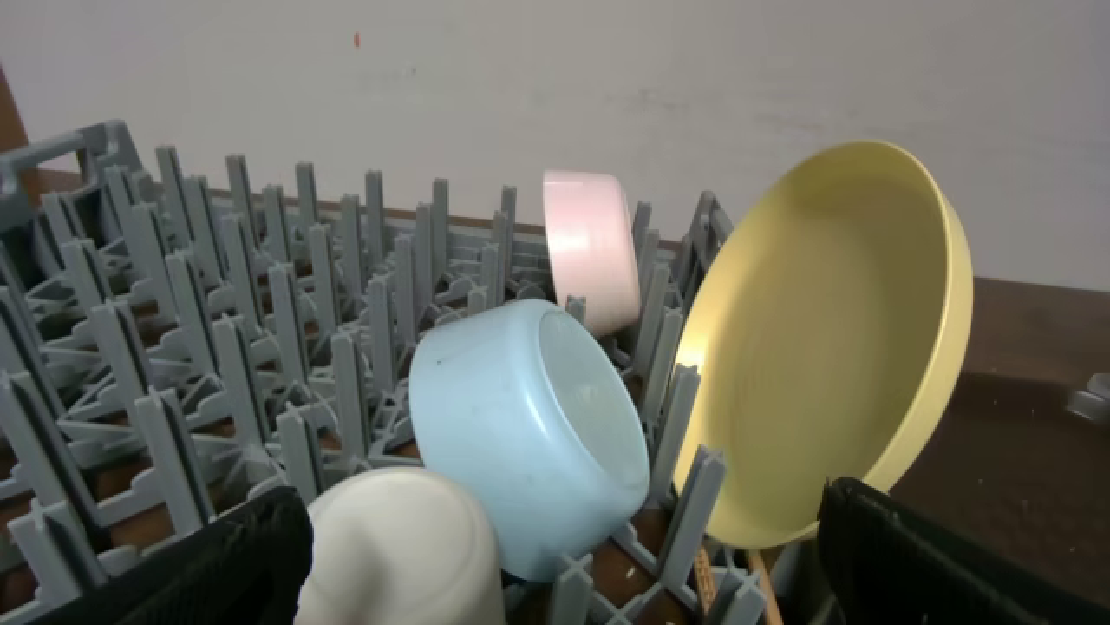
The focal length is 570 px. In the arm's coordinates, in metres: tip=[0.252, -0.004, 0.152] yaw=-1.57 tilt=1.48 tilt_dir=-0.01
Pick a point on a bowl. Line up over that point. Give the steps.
Bowl: pixel (822, 341)
Spot straight below the gripper: below the image
Gap right in the image: about 0.128 m
Gap up in the image: about 0.149 m
Image right, in the arm's axes = (cos(yaw), sin(yaw)) = (cos(-1.57), sin(-1.57)) = (0.001, -1.000)
Image up, in the arm's axes = (-sin(yaw), cos(yaw)) = (1.000, 0.001)
Move = gap right * image right + gap up * image up = 0.128 * (0.001, -1.000) + 0.149 * (1.000, 0.001) = (0.149, -0.128) m
Goal = tip + move = (0.252, -0.004) + (0.149, -0.128) = (0.401, -0.132) m
Distance to move = sqrt(0.149^2 + (-0.128)^2) = 0.196 m
Lined up before moving (within 0.02 m)? 0.196 >= 0.02, so no
